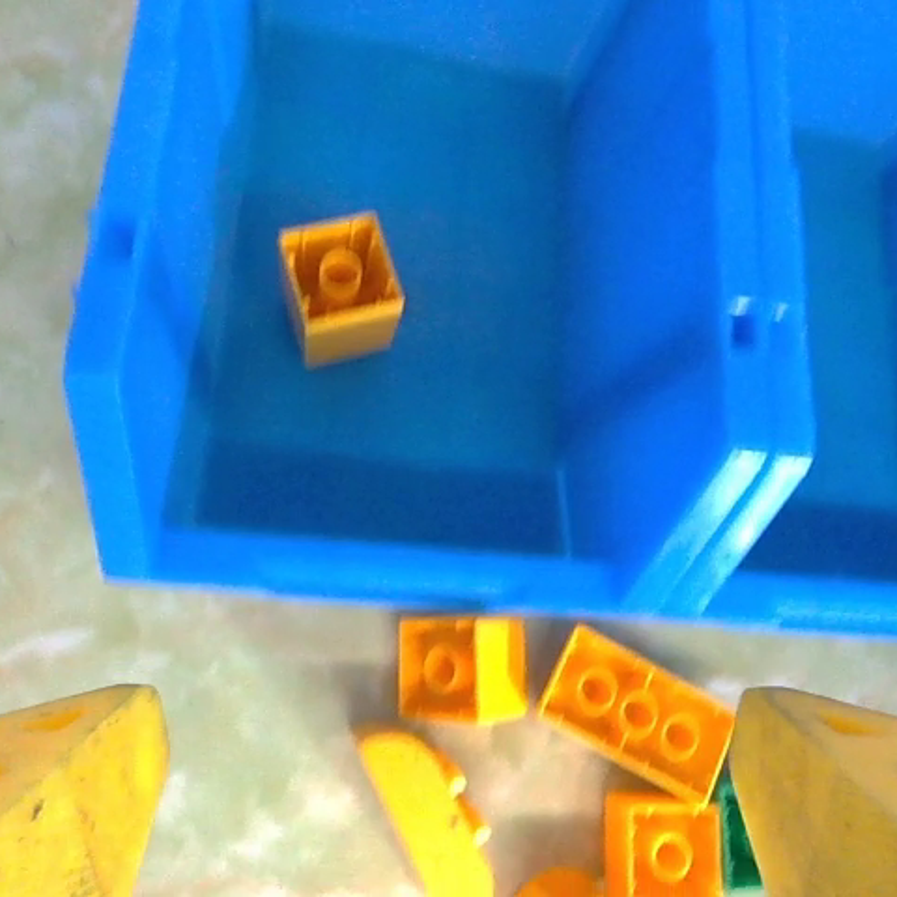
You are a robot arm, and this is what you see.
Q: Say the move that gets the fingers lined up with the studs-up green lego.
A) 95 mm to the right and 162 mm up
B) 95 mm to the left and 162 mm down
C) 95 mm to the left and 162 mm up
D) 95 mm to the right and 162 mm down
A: D) 95 mm to the right and 162 mm down
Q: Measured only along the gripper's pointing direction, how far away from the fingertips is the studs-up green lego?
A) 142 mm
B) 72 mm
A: B) 72 mm
